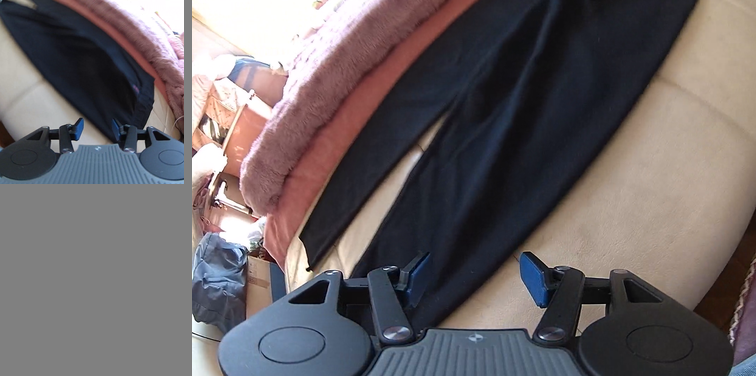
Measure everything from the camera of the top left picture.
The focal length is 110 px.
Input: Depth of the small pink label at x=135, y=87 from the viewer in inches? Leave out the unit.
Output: 11.9
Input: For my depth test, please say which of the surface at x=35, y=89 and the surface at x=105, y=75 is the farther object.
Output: surface at x=105, y=75
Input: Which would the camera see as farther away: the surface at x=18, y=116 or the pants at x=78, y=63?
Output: pants at x=78, y=63
